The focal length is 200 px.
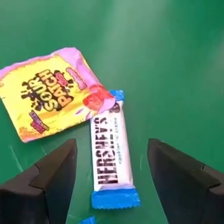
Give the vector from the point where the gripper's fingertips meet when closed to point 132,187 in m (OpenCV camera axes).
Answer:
(0.013, 0.034, 0.034)

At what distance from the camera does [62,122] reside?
0.152 meters

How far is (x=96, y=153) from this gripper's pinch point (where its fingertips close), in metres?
0.044

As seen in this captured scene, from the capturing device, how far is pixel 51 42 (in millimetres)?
193

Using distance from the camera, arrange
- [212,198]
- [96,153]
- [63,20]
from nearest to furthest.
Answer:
[212,198], [96,153], [63,20]

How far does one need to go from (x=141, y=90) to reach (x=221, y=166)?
0.096 m

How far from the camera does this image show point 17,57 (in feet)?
0.576

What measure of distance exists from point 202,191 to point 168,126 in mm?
124

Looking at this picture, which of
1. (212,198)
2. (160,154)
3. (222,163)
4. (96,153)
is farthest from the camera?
(222,163)

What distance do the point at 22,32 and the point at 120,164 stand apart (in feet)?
0.505

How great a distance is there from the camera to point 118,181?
0.470 ft

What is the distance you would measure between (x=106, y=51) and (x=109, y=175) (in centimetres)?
12.2

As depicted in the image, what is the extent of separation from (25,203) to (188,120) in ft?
0.571

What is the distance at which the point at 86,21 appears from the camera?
21.6 centimetres

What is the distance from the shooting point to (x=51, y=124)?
5.84 inches

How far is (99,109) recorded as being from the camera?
165 mm

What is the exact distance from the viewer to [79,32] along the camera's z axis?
0.207m

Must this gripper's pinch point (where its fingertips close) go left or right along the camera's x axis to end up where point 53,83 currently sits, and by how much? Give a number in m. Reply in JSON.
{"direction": "left", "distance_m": 0.050}

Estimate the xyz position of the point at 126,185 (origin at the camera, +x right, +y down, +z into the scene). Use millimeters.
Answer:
(10, 52, 143)

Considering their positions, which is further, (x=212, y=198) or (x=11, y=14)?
(x=11, y=14)

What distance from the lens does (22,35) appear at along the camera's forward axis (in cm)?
18.8

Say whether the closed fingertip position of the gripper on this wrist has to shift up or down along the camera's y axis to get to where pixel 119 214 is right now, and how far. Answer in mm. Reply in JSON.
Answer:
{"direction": "down", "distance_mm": 52}

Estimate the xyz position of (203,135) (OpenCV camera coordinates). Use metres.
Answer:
(0.082, 0.021, 0.189)

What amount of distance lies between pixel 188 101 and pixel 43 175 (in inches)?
6.78

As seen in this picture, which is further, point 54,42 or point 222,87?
point 222,87

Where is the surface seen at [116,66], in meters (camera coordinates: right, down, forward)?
(0.004, -0.044, 0.199)

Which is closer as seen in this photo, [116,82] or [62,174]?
[62,174]
